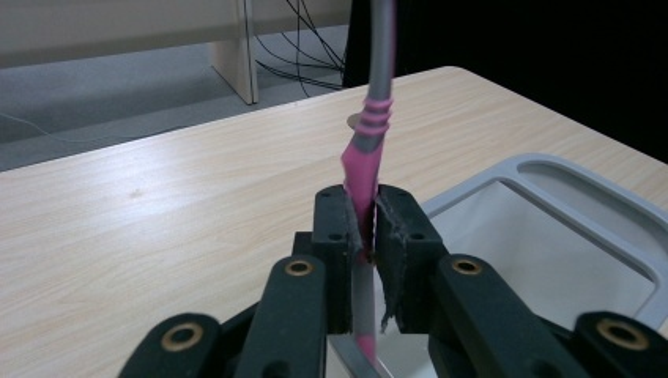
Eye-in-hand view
> How far does the pink handle located at (x=364, y=161) lie from the point of view of this shot? Roughly is fine. Answer in a sentence.
The image puts the pink handle located at (x=364, y=161) at a depth of 96 millimeters.
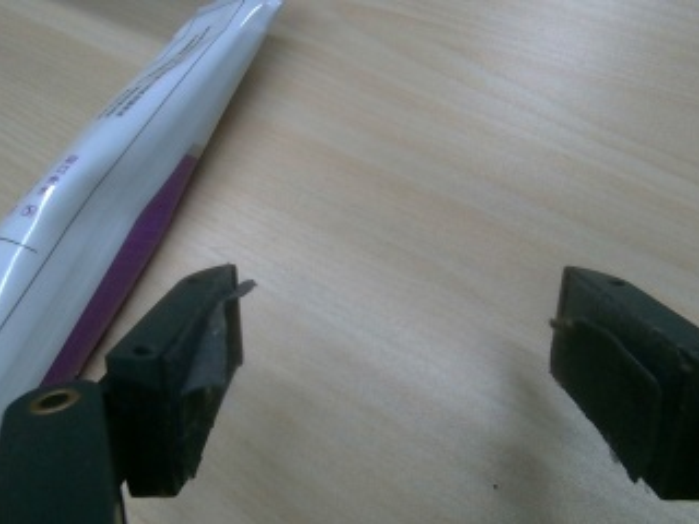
> How far does the toothpaste tube located at (x=77, y=208) lie from the point of view of this shot? Roughly is fine. Answer in a sentence.
The image puts the toothpaste tube located at (x=77, y=208) at a depth of 116 millimeters.
